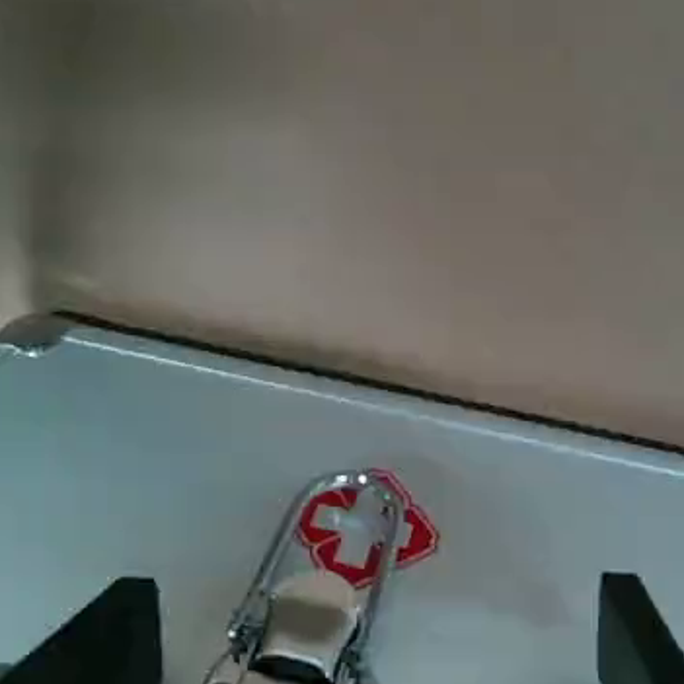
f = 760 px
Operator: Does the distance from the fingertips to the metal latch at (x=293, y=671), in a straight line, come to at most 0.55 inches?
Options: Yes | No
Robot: No
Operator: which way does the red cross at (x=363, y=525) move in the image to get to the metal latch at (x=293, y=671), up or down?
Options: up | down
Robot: down
